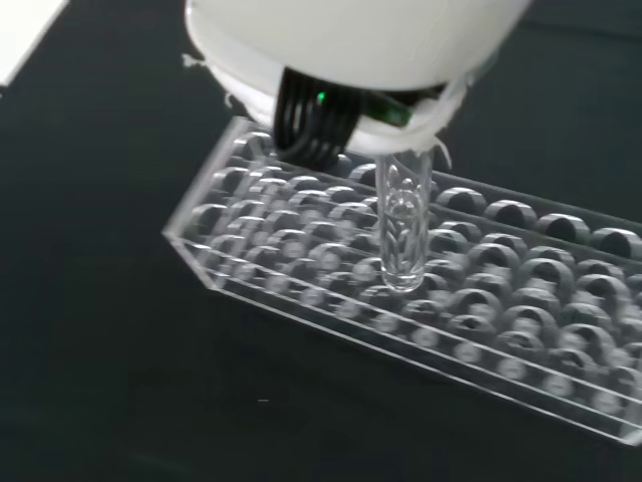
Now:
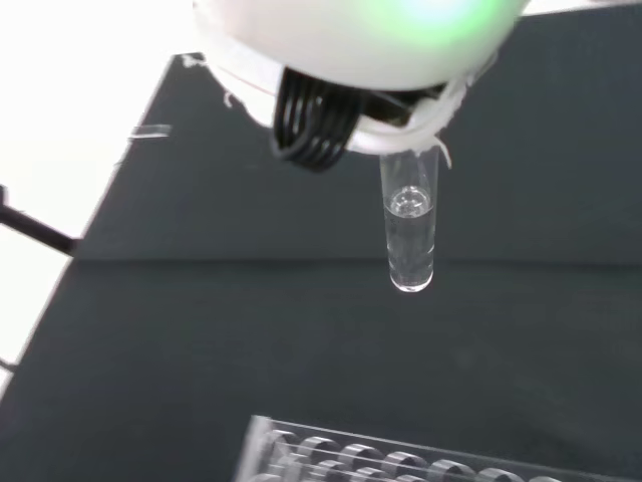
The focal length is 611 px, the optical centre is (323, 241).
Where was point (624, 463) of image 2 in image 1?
[600, 225]
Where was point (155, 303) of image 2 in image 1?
[158, 27]
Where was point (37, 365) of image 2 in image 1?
[36, 71]
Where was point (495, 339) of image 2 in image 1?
[501, 99]
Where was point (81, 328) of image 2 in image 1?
[82, 43]
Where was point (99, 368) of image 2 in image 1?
[96, 81]
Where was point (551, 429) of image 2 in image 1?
[534, 187]
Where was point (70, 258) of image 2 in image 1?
out of view
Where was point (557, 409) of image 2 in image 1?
[546, 169]
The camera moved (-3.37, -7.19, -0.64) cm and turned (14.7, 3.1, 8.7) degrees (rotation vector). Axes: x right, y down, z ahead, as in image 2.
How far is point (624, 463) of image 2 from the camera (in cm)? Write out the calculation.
Same point in image 1: (600, 225)
Lens distortion: small
Without the rotation = (600, 225) rotated by (-14.7, -3.1, -8.7) degrees = (572, 343)
Disparity in y = 343 - 463 = -120 px
Pixels from centre = 343 - 241 = 102 px
Depth = (focal length * move down - pixels from centre * move ahead) / disparity = (611 * (-7.19) - 102 * (-0.64)) / (-120) = (-4393.09 - (-65.28)) / (-120) = -4327.81 / (-120) = 36.1 cm
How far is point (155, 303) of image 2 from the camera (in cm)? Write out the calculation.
Same point in image 1: (158, 27)
Lens distortion: small
Without the rotation = (158, 27) rotated by (-14.7, -3.1, -8.7) degrees = (113, 218)
Disparity in y = 218 - 303 = -85 px
Pixels from centre = 218 - 241 = -23 px
Depth = (focal length * move down - pixels from centre * move ahead) / disparity = (611 * (-7.19) - (-23) * (-0.64)) / (-85) = (-4393.09 - 14.72) / (-85) = -4407.81 / (-85) = 51.9 cm
